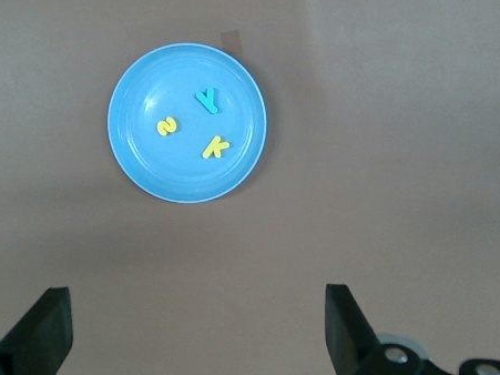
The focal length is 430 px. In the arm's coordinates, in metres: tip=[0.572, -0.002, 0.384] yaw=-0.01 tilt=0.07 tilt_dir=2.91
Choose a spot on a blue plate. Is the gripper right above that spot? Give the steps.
Blue plate: at (159, 88)
Where the gripper would land: (239, 157)
Offset right in the picture ≈ -0.100 m
Offset up in the picture ≈ 0.091 m
Picture right, in the arm's axes = (cos(yaw), sin(yaw)) = (cos(-0.01), sin(-0.01)) = (1.000, -0.010)
Picture up, in the arm's axes = (-sin(yaw), cos(yaw)) = (0.010, 1.000)
Move = offset right × picture right + offset up × picture up = -0.100 × (1.000, -0.010) + 0.091 × (0.010, 1.000) = (-0.099, 0.092) m
Target = tip + move = (0.572, -0.002) + (-0.099, 0.092) = (0.473, 0.090) m
Distance to move = √((-0.099)² + 0.092²) = 0.135 m
Lined up (within 0.02 m)? 0.135 ≥ 0.02, so no
